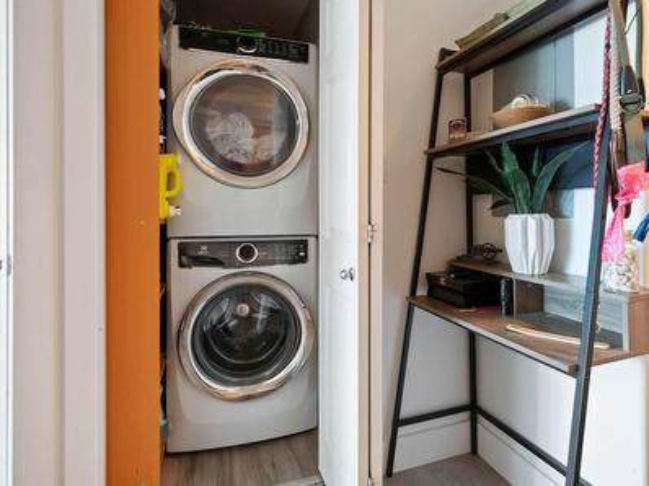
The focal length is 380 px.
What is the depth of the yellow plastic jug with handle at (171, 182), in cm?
150.7
